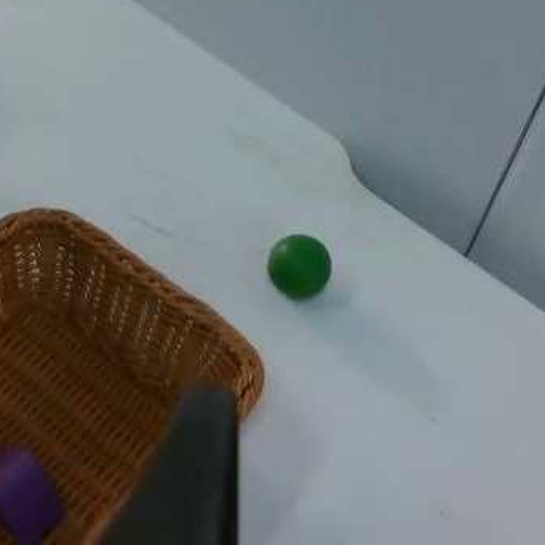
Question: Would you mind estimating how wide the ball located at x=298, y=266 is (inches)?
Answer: ~1.7in.

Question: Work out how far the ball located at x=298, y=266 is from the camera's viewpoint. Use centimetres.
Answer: ~66.8cm.

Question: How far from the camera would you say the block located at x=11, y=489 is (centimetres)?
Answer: ~51.4cm.

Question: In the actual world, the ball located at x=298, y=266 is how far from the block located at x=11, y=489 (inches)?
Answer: ~9.7in.

